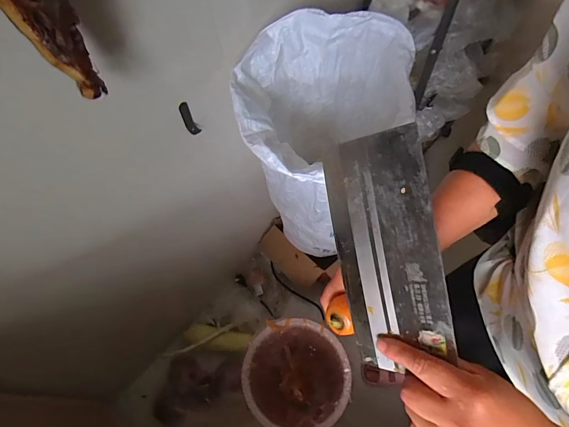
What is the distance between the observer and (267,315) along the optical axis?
1151 mm

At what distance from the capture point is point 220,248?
119.2 cm

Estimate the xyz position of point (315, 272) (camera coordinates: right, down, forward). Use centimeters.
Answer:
(10.5, 19.6, 116.4)

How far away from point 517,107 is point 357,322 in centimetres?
24.1

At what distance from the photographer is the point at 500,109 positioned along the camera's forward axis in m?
0.321

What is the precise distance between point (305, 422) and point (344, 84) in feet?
2.647

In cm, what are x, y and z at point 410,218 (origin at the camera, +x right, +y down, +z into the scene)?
(9.8, 0.4, 27.0)

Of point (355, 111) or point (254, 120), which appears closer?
point (254, 120)

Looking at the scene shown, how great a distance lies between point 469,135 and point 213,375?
140.5cm

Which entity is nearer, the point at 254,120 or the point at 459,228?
the point at 459,228

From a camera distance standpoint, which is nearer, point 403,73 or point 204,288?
point 403,73

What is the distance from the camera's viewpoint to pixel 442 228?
0.332 meters

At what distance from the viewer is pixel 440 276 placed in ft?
0.863

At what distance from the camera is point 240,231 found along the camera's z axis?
1.206 metres

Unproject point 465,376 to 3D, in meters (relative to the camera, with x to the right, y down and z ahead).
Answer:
(0.129, 0.116, 0.248)

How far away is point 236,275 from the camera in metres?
1.275

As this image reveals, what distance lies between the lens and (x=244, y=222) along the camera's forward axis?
1194 mm

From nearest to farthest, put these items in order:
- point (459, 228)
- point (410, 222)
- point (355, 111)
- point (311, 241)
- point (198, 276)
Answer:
point (410, 222) → point (459, 228) → point (355, 111) → point (311, 241) → point (198, 276)

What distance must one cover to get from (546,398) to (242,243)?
101.2 centimetres

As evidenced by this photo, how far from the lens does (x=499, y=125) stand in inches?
12.66

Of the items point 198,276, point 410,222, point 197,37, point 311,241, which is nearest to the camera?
point 410,222

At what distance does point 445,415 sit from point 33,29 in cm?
48.7

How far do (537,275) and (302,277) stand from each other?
0.957 metres
